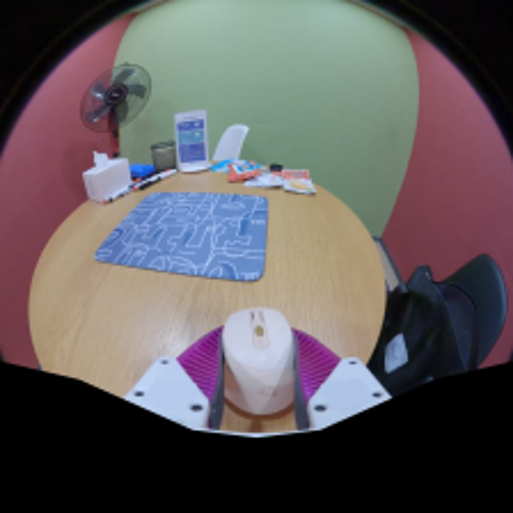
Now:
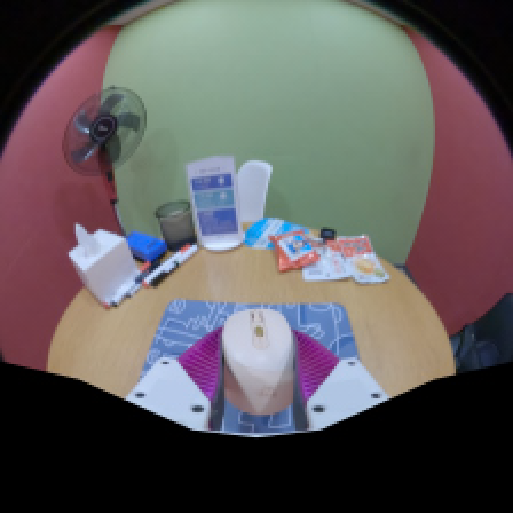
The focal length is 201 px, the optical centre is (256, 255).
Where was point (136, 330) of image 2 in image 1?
[122, 210]
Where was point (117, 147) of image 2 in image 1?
[125, 110]
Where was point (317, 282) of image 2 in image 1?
[252, 187]
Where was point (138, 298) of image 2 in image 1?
[128, 197]
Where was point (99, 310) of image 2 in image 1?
[98, 206]
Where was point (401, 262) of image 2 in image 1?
[378, 234]
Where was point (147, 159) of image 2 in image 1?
[148, 122]
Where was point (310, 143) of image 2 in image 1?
[289, 113]
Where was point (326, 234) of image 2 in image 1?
[275, 168]
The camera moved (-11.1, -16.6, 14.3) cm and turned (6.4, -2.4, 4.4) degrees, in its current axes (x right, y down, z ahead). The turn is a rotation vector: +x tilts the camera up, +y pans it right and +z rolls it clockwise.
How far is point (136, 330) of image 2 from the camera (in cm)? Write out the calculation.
Same point in image 1: (122, 210)
Lens distortion: too large to triangulate
Depth ~ 27.3 cm
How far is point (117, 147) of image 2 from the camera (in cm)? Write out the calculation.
Same point in image 1: (125, 110)
Lens distortion: too large to triangulate
Depth ~ 65.0 cm
